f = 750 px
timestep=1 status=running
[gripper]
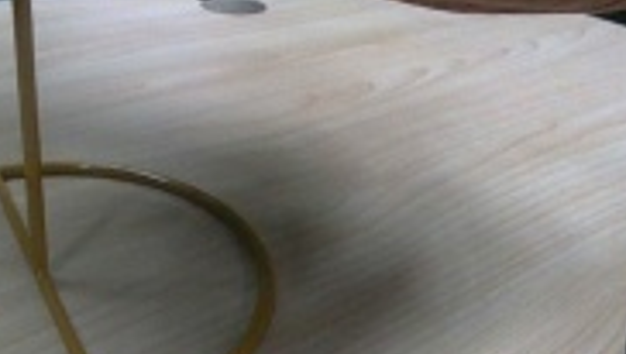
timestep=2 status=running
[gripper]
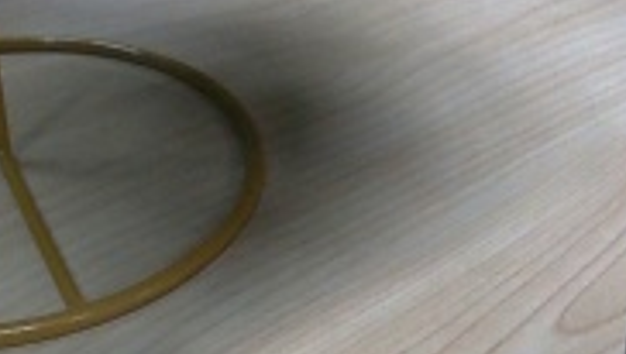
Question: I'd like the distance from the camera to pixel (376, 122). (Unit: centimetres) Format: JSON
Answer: {"estimate_cm": 26.6}

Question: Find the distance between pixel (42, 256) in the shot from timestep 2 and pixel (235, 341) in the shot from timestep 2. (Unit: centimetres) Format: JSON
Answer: {"estimate_cm": 5.7}

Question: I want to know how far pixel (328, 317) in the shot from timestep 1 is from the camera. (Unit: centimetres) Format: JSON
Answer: {"estimate_cm": 25.0}

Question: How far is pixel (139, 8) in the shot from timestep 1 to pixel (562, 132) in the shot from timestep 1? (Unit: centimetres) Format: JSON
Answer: {"estimate_cm": 30.8}

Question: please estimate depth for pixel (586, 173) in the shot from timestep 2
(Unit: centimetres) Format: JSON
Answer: {"estimate_cm": 25.1}

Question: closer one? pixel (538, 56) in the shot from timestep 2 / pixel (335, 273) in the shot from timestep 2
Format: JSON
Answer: {"estimate": "pixel (335, 273) in the shot from timestep 2"}

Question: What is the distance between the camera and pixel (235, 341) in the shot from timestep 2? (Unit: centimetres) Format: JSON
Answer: {"estimate_cm": 17.5}

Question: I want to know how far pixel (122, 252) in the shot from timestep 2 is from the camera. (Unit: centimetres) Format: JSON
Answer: {"estimate_cm": 19.5}

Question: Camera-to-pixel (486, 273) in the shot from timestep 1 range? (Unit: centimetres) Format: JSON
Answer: {"estimate_cm": 28.5}

